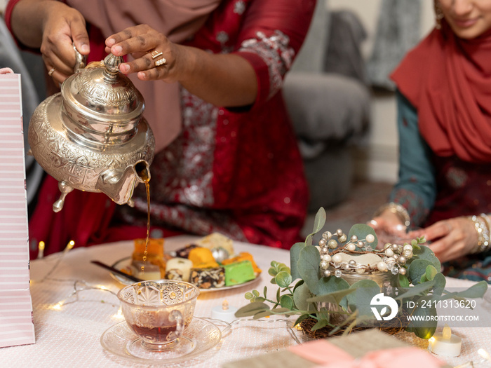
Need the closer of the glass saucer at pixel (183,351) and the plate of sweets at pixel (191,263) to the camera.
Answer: The glass saucer.
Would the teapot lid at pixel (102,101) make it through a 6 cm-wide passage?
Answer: No.
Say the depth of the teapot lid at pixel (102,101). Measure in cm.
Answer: 97.0 cm.
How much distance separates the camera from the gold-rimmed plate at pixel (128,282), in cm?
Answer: 114.8 cm.
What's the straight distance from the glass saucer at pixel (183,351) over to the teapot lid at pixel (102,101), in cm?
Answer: 31.6 cm.
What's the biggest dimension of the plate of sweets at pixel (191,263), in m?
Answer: 0.218 m.
